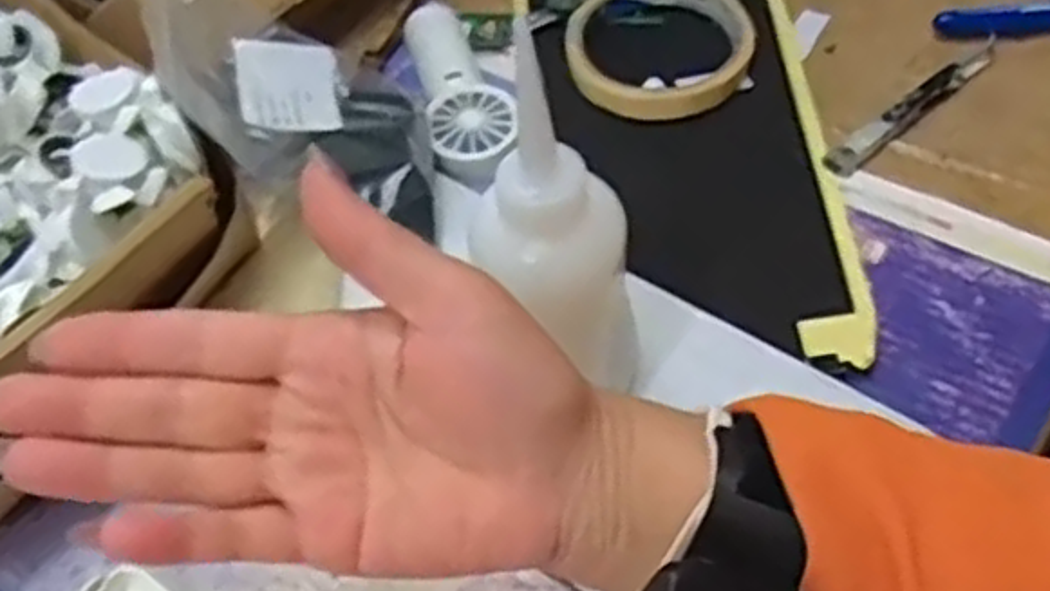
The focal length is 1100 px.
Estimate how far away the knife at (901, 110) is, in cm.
51.5
